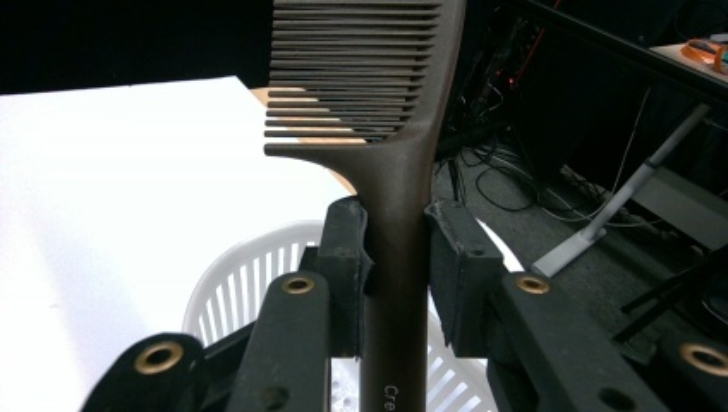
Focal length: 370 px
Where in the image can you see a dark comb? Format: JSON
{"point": [390, 129]}
